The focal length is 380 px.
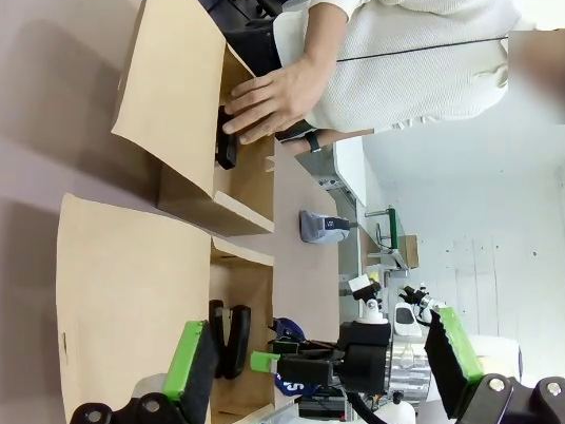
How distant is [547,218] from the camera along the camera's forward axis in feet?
10.315

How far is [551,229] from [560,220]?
136 millimetres

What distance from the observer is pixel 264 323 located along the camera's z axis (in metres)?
0.588

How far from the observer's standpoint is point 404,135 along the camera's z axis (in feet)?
10.564

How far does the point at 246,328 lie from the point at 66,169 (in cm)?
34.1

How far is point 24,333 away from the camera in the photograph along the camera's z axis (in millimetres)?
279

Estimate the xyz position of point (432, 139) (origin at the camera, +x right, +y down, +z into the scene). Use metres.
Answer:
(1.334, -0.655, 3.196)

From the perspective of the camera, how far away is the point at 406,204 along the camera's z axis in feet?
12.597

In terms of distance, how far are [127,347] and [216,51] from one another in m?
0.368

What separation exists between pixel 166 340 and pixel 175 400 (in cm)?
26.5

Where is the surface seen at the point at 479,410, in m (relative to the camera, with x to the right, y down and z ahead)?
(0.050, 0.050, 0.079)

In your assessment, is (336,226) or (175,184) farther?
(336,226)

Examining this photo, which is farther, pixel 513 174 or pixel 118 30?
pixel 513 174

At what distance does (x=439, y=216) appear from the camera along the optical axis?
3.644 m

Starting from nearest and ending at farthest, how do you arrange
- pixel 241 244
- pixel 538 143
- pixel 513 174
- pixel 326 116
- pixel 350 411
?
1. pixel 241 244
2. pixel 326 116
3. pixel 350 411
4. pixel 538 143
5. pixel 513 174

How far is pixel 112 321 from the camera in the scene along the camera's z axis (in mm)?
286

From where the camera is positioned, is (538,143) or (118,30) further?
(538,143)

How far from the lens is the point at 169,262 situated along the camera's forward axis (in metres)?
0.364

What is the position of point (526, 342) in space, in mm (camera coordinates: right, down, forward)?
(2221, 1180, 2848)

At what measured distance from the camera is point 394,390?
1.386ft

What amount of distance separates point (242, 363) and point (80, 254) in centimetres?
36.1

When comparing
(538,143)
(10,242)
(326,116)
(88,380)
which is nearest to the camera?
(88,380)

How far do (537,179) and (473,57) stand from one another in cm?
340.9
